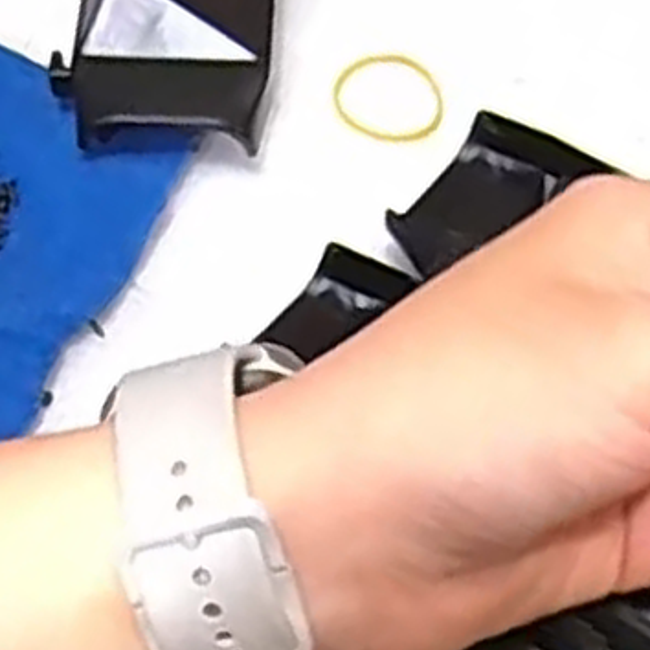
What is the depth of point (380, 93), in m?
0.351
